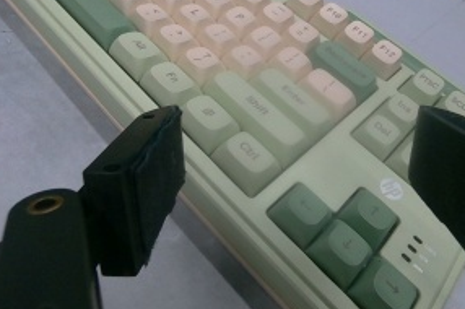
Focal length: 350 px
If I'm looking through this camera, how far away is the Ctrl key at [244, 160] (cm)? No need to be exact. Return JSON.
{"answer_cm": 13}
What gripper opening do I need for the Ctrl key at [244, 160] (cm)? No need to be exact. Return JSON.
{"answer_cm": 2}
